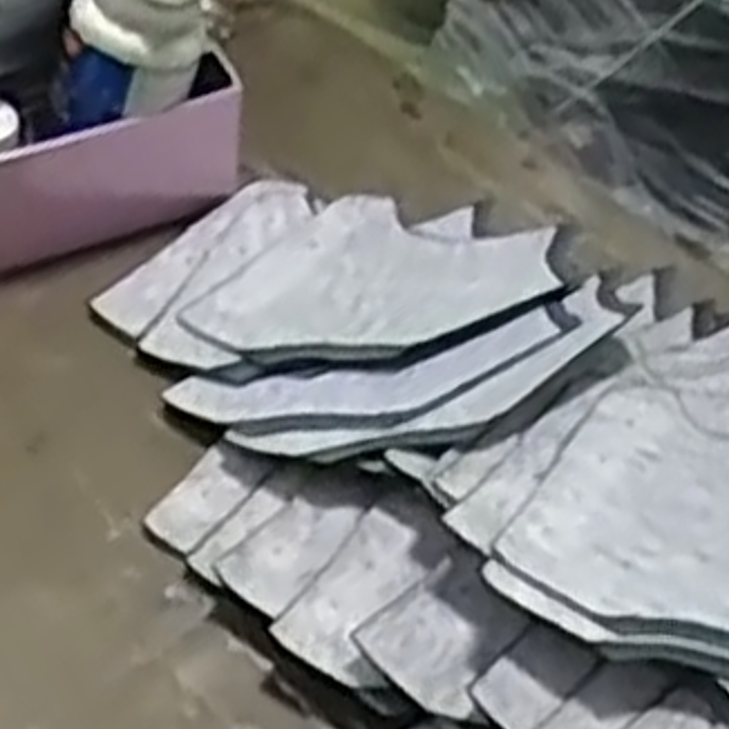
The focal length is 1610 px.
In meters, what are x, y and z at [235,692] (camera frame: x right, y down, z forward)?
(-0.038, 0.096, 0.484)

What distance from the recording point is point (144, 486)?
1.748 feet

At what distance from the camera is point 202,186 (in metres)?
0.631

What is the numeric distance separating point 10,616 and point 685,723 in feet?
0.662

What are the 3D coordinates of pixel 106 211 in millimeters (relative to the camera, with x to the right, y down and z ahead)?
(-101, -60, 622)

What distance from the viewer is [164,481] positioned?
1.754ft

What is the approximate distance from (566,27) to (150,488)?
293 mm

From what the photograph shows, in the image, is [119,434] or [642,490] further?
[119,434]

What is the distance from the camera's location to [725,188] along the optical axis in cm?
68.9

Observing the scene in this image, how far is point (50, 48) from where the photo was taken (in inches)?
22.68

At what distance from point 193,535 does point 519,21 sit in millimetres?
298

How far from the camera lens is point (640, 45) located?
67.1 centimetres

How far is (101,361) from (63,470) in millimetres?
50

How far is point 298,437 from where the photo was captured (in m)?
0.525

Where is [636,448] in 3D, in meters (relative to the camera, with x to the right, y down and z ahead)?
(0.085, 0.026, 0.507)

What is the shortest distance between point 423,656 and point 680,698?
7.2 centimetres

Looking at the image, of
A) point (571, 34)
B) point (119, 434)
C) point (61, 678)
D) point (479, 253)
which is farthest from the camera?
point (571, 34)

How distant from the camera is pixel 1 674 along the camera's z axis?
0.482 meters

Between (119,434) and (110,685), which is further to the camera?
(119,434)

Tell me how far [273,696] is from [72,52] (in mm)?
240

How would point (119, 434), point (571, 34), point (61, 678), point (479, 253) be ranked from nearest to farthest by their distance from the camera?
point (61, 678), point (119, 434), point (479, 253), point (571, 34)

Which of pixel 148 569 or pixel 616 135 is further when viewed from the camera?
pixel 616 135

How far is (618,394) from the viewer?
52.5cm
